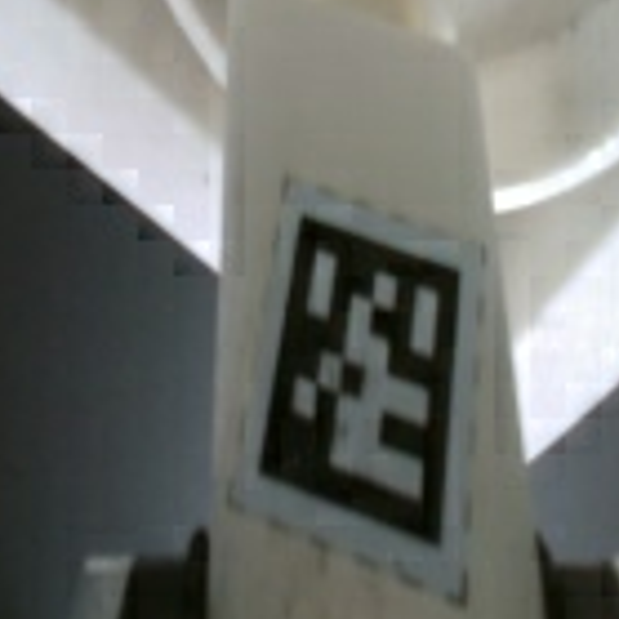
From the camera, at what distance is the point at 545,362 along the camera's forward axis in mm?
143

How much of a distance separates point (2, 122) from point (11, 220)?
0.076ft

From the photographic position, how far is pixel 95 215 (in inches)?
7.62

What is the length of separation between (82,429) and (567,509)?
0.162 m

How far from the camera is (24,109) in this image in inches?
5.24

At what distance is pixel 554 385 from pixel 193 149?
7.8 centimetres

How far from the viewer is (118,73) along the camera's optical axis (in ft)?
0.411

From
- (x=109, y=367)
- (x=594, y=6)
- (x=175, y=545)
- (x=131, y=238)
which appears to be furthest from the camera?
(x=175, y=545)

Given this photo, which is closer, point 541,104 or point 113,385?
point 541,104

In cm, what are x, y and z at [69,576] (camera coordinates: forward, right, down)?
(30.7, -10.2, 6.4)

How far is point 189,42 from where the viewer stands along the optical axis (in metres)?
0.130

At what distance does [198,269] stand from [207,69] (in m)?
0.071

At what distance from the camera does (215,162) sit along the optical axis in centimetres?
13.1

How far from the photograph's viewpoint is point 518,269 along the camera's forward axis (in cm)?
14.9

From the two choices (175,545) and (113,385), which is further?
(175,545)

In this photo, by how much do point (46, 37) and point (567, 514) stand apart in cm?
17.0

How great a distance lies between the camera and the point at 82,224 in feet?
0.644

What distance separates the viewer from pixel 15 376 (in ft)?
0.785

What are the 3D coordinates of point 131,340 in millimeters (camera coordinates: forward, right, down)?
(218, -55, 5)

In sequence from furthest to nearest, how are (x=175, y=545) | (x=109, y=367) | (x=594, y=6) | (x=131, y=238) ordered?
(x=175, y=545) > (x=109, y=367) > (x=131, y=238) > (x=594, y=6)

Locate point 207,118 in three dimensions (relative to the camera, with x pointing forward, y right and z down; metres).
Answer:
(0.128, -0.019, -0.020)

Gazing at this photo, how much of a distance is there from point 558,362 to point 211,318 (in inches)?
4.00
